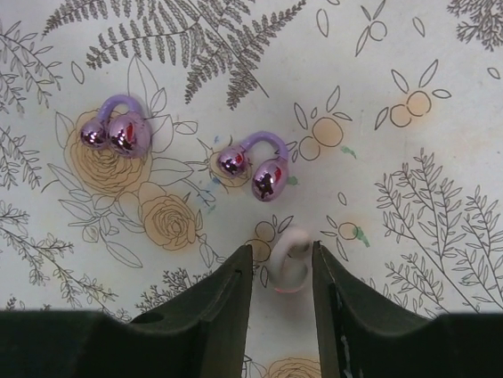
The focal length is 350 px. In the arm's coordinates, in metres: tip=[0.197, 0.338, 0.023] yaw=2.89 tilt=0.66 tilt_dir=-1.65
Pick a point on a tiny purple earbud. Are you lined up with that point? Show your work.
Tiny purple earbud: pixel (270, 177)
Where the gripper would land, going straight down: (283, 249)
Gap right in the picture ≈ -0.003 m
Gap up in the picture ≈ 0.033 m
Picture right, in the arm's axes = (cos(yaw), sin(yaw)) = (cos(2.89), sin(2.89)) = (-0.969, 0.249)
Picture up, in the arm's axes = (-sin(yaw), cos(yaw)) = (-0.249, -0.969)
Move = gap right × picture right + gap up × picture up = -0.003 × (-0.969, 0.249) + 0.033 × (-0.249, -0.969) = (-0.005, -0.033) m
Goal = tip + move = (0.197, 0.338) + (-0.005, -0.033) = (0.192, 0.305) m
Length of the move = √((-0.005)² + (-0.033)²) = 0.033 m
Lined up (within 0.02 m)? 0.033 ≥ 0.02, so no
